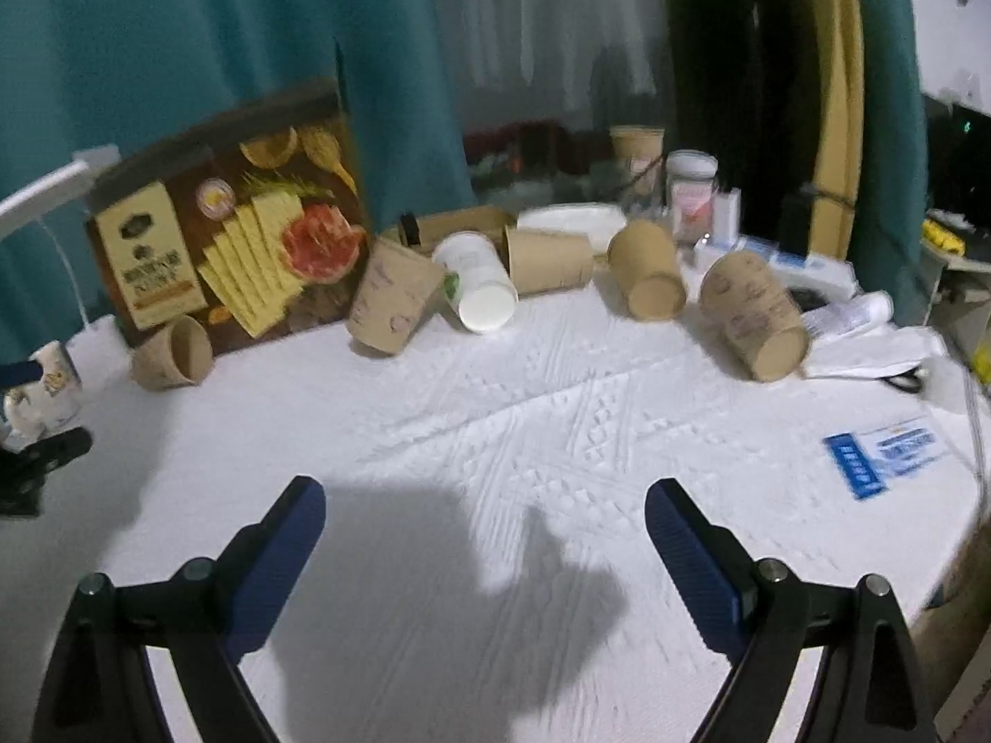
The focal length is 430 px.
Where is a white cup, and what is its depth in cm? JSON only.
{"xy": [482, 293], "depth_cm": 36.4}
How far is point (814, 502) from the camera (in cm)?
17.9
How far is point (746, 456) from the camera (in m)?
0.220
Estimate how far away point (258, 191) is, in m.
0.358
